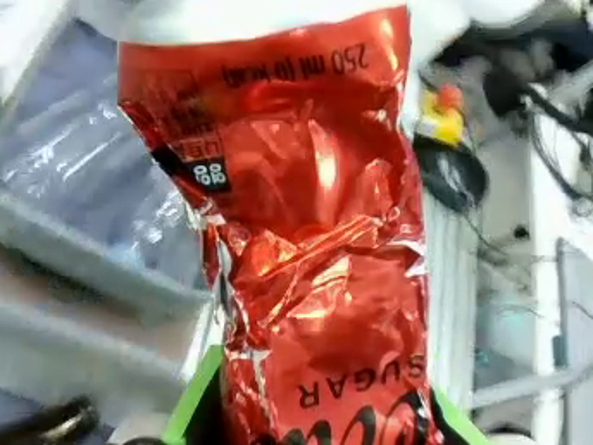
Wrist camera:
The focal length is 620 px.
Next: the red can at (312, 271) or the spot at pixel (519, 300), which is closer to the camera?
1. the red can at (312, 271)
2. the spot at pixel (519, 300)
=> 1
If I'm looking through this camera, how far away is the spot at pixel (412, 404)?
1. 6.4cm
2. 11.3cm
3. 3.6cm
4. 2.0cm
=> 2
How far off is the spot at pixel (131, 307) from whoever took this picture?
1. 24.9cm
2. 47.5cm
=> 2
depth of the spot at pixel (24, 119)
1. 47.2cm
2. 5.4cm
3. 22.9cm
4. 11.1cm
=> 1
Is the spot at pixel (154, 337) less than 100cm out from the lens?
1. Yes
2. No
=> 1
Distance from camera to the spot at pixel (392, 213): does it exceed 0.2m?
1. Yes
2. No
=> 2
